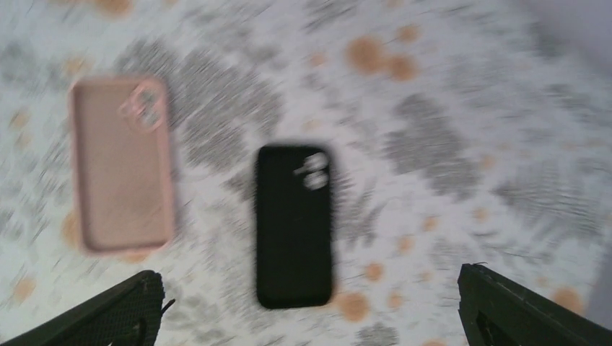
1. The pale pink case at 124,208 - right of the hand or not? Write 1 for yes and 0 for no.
0
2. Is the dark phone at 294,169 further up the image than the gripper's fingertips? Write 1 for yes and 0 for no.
1
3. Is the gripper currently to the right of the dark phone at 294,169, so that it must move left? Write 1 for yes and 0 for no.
1
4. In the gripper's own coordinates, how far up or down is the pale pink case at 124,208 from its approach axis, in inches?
Down: 2.8 inches
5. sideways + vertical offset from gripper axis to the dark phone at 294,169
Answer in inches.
Left: 0.8 inches; down: 2.0 inches
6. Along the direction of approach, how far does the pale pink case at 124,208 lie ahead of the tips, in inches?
About 6.1 inches
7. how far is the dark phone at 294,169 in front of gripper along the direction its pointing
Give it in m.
About 0.200 metres
